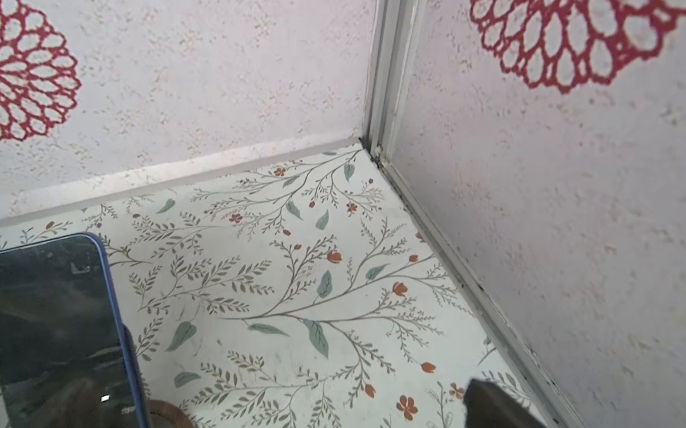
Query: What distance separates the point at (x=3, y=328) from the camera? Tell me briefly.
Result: The estimated depth of the point at (x=3, y=328) from the camera is 19.5 centimeters.
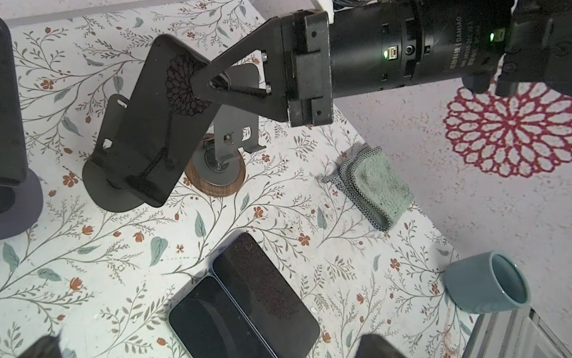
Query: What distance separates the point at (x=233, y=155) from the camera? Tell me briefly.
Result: The estimated depth of the point at (x=233, y=155) from the camera is 36.3 centimeters.
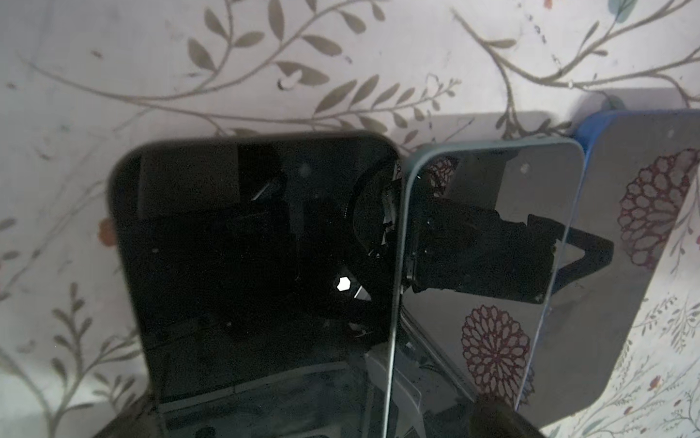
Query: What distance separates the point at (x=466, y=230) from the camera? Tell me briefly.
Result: The estimated depth of the point at (x=466, y=230) from the camera is 10.4 centimeters.
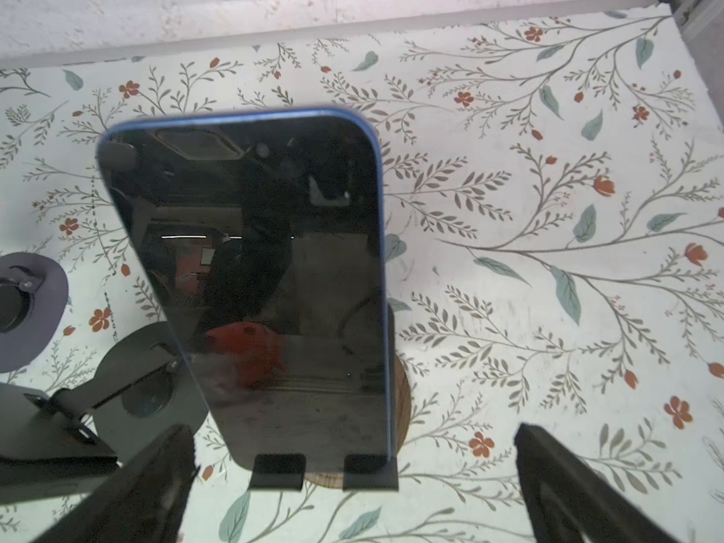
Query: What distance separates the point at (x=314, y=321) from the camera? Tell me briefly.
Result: The estimated depth of the point at (x=314, y=321) from the camera is 11.0 centimeters.
